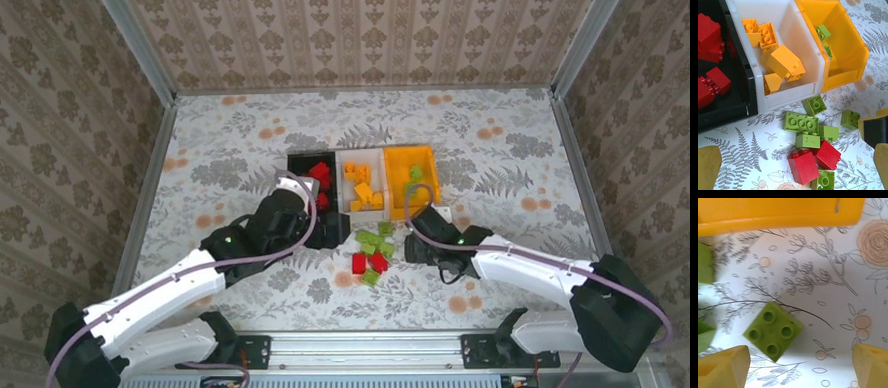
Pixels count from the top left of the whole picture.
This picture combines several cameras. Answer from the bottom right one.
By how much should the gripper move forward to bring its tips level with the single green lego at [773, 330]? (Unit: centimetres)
1.7
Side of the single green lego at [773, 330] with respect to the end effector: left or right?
left
